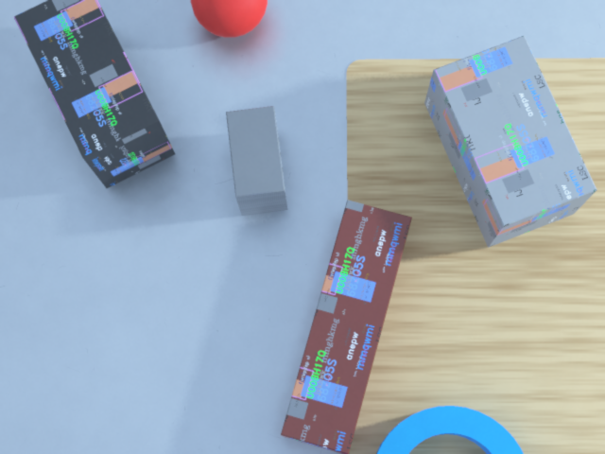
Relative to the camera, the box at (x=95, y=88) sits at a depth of 30.3 inches.
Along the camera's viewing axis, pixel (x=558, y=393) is 31.4 inches out.
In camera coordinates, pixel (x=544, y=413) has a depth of 31.3 inches.
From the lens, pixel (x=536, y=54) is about 33.8 inches away.
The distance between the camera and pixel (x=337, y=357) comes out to 30.3 inches.
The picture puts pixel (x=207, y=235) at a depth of 32.7 inches.
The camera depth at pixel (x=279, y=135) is 33.4 inches.
